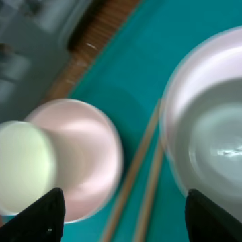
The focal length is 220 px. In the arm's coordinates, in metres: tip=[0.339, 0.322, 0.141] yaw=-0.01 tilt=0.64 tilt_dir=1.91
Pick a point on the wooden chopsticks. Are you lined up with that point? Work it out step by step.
Wooden chopsticks: at (150, 180)
Going straight down, the gripper lands at: (157, 174)
Error right in the image ~ -0.007 m
Error up in the image ~ -0.007 m
Image right, in the arm's axes = (cos(yaw), sin(yaw)) = (cos(-0.01), sin(-0.01)) = (1.000, -0.010)
Image up, in the arm's axes = (-sin(yaw), cos(yaw)) = (0.010, 1.000)
Move = error right * image right + error up * image up = -0.007 * (1.000, -0.010) + (-0.007) * (0.010, 1.000) = (-0.007, -0.007) m
Target = tip + move = (0.339, 0.322) + (-0.007, -0.007) = (0.332, 0.315) m
Distance to move = sqrt((-0.007)**2 + (-0.007)**2) = 0.010 m
Lined up (within 0.02 m)? 0.010 < 0.02, so yes
